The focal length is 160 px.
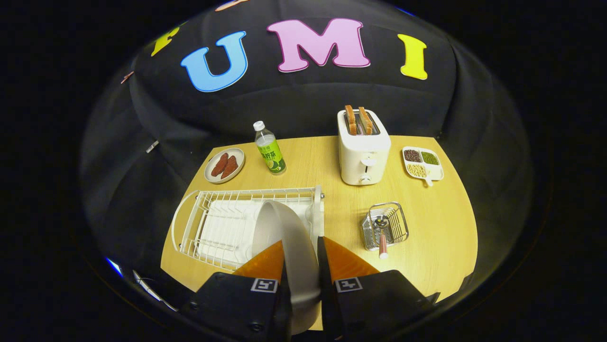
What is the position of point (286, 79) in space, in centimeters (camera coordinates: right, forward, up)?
(-8.0, 48.0, 43.0)

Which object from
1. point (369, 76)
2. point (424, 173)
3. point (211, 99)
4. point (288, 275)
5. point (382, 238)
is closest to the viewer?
point (288, 275)

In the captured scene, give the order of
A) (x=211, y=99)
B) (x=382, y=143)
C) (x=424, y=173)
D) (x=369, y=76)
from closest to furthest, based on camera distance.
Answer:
(x=382, y=143)
(x=424, y=173)
(x=369, y=76)
(x=211, y=99)

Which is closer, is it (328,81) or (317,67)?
(317,67)

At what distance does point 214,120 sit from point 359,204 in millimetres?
756

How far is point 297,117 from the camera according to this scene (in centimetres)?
62.6

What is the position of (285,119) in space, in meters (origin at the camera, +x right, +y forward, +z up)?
(-0.096, 0.637, 0.290)

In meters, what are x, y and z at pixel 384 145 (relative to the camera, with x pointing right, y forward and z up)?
(0.176, 0.319, 0.085)

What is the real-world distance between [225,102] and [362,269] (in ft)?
2.472

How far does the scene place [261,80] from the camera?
1.564 feet

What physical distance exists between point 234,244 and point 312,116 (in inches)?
24.38

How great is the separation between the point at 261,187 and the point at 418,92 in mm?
828

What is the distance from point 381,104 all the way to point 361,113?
11.34 inches

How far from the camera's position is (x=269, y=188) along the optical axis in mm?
491

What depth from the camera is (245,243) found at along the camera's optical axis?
364mm

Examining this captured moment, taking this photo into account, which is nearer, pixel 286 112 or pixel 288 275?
pixel 288 275

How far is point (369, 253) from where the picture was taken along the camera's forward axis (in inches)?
12.12

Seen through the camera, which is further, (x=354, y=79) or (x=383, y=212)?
(x=354, y=79)

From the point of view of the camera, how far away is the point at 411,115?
577 mm

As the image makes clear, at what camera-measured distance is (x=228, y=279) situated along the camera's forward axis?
0.060 meters

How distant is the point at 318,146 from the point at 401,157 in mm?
319

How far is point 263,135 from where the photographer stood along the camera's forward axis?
0.408m

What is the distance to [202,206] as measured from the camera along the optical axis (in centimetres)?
45.9
